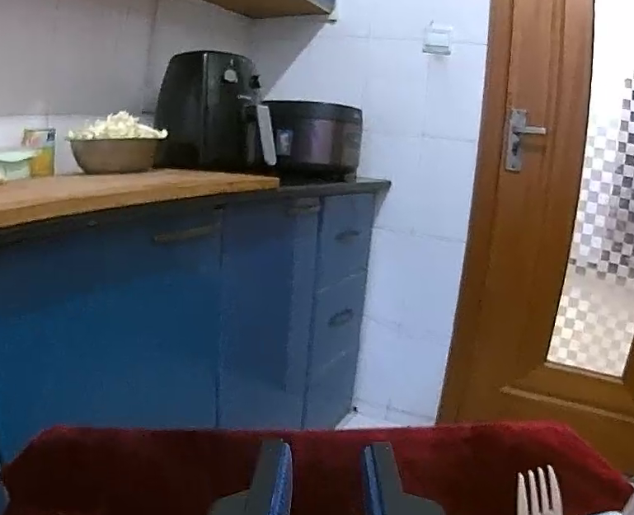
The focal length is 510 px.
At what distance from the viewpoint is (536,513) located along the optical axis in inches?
8.34

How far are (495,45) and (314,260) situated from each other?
32.12 inches

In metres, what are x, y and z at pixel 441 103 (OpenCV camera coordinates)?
(0.359, -0.459, 1.422)

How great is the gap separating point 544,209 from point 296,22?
0.979 meters

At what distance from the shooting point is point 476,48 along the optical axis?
1.351m

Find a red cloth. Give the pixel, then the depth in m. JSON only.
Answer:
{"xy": [129, 500], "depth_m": 0.355}

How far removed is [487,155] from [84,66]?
1092 millimetres

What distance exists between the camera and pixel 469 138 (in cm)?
140.5

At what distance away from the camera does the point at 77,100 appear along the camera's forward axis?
107.8cm

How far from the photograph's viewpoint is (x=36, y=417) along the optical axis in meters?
0.548

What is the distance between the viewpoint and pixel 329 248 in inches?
50.35

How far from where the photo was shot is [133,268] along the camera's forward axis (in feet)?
2.246

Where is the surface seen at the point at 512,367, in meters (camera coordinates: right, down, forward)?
(0.595, 0.326, 1.444)

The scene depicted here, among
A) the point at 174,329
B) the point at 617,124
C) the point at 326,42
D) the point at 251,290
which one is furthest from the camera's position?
the point at 326,42

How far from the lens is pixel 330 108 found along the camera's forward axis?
4.350 ft

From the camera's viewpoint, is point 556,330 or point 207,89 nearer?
point 207,89

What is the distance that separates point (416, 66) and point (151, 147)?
0.872 metres

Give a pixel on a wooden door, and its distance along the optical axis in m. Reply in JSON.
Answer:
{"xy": [608, 171], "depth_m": 1.252}

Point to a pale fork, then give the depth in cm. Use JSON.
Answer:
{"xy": [537, 514], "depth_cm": 21.2}
